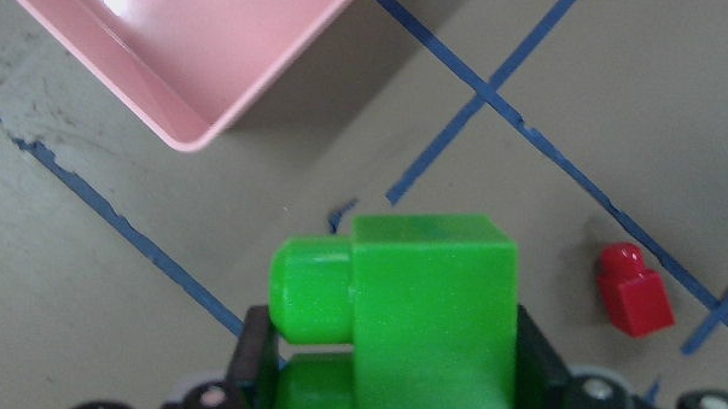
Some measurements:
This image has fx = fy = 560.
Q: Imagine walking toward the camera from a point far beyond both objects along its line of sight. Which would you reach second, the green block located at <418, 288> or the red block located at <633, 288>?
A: The green block.
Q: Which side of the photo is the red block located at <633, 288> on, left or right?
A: Right.
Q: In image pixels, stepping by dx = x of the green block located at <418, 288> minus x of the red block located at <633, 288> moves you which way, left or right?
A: Left.
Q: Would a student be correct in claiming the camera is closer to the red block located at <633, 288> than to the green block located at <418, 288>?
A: No.
